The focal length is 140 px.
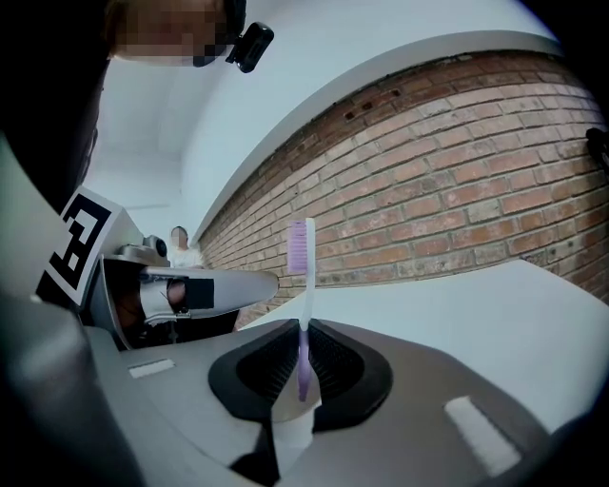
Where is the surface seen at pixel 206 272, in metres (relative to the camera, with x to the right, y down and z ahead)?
(-0.069, 0.018, 0.088)

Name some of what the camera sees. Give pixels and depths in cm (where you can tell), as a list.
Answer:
- white cup (290, 433)
- toothbrush (309, 270): 10.1 cm

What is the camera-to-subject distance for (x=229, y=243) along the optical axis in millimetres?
1118

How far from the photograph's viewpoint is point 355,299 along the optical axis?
413 mm

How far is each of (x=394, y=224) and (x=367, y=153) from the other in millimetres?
249

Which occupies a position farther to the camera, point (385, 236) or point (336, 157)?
point (336, 157)

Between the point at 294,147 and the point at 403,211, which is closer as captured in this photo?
the point at 403,211

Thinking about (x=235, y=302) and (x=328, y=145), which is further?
(x=328, y=145)

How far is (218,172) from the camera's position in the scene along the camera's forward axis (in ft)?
2.685

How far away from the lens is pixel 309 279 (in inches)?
4.00

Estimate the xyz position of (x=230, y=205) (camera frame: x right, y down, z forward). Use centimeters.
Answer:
(-58.2, -31.1, 102.2)

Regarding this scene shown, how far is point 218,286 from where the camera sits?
0.089 metres

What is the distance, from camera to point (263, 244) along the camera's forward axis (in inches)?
32.29

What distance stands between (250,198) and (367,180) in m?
0.687

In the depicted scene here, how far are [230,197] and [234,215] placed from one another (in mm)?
155

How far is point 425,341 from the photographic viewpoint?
16.0 cm

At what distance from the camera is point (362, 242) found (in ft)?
1.547

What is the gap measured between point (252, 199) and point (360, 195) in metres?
0.643
